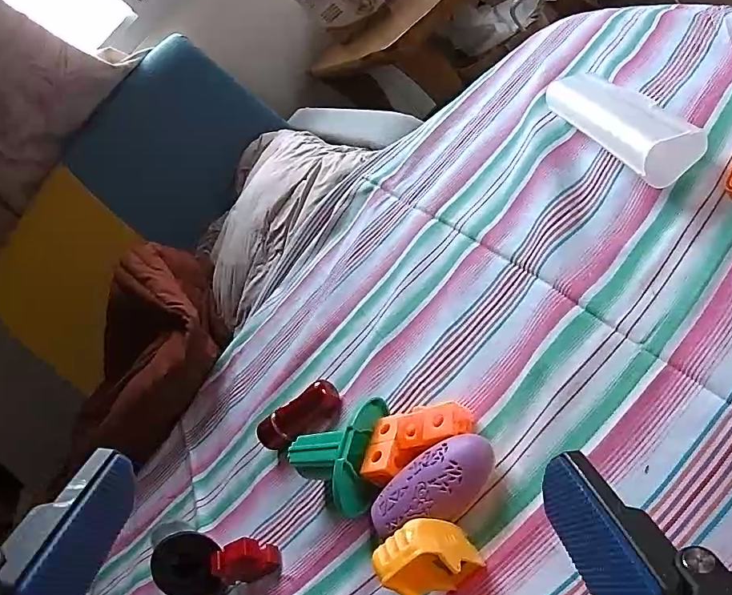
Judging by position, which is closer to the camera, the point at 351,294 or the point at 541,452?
the point at 541,452

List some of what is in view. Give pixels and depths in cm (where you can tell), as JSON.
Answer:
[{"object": "clear tube", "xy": [622, 129]}, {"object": "wooden desk", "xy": [422, 21], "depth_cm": 77.2}]

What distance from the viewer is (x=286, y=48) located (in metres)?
1.193

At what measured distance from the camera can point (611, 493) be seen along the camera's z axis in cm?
8.7

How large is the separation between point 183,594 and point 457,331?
0.926 feet

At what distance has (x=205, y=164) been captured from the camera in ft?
3.108

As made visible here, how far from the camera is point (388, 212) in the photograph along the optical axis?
18.69 inches

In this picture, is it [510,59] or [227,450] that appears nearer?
[227,450]

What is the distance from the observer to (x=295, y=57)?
1.207 m

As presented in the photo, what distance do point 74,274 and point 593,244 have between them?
3.277 feet

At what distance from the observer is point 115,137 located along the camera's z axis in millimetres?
899

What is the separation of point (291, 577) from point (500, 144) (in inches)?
15.10

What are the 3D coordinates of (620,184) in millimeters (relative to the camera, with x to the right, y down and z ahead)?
(169, -75, 290)

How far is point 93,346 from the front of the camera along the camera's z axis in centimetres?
96.2

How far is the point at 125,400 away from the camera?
49.6 cm

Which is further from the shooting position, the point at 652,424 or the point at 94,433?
the point at 94,433

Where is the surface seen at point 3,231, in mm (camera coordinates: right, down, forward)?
(-921, -177, 1005)

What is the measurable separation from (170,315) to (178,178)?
20.70 inches
